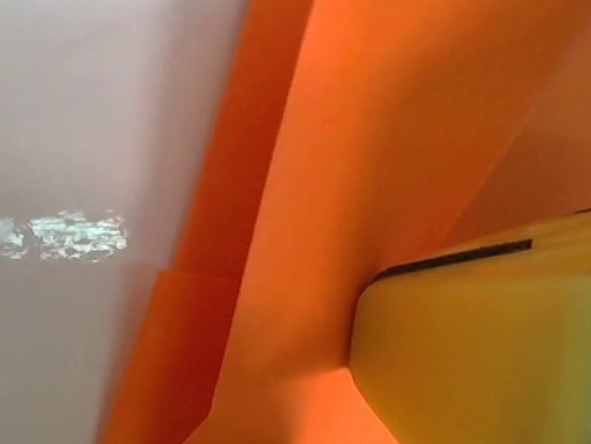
Estimate depth: point (30, 309).
1: 73 millimeters 2: 45 millimeters 3: 28 millimeters
=> 1
How far is point (54, 70) away from point (30, 309)?
1: 28 millimeters 2: 60 millimeters 3: 13 millimeters
=> 1
What's the distance from my viewpoint to point (54, 70)?
1: 74 millimeters 2: 123 millimeters 3: 44 millimeters 4: 26 millimeters
=> 1
Tell me how far into the scene point (303, 54) sits, measured from the camera.
1: 80 millimeters 2: 121 millimeters
=> 1
distance from camera to point (438, 31)?
1: 21 millimeters 2: 10 millimeters 3: 44 millimeters 4: 92 millimeters
=> 4
